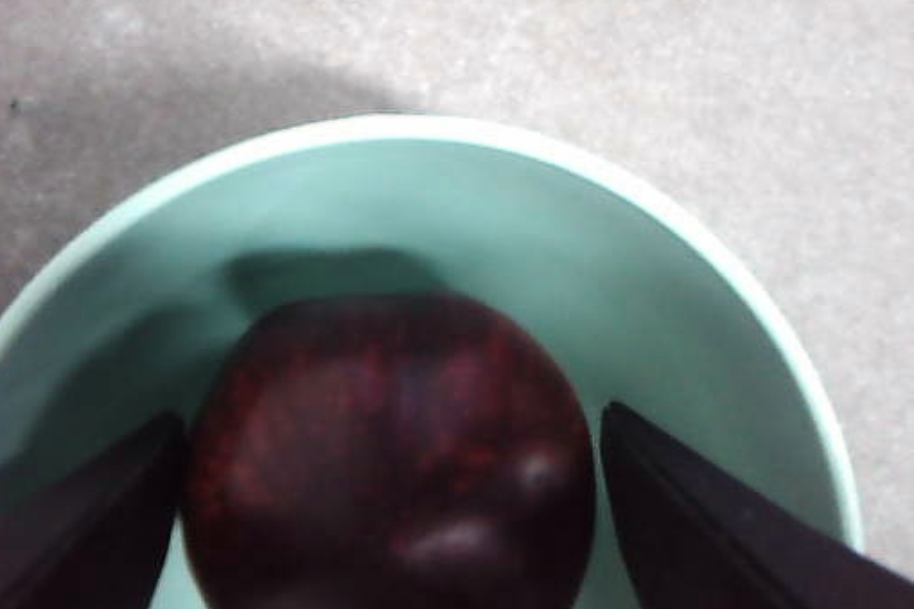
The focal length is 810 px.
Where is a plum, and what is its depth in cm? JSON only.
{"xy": [388, 494], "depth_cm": 9.5}
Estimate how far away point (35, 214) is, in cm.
15.6
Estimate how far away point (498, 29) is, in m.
0.166
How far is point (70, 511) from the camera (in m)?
0.092
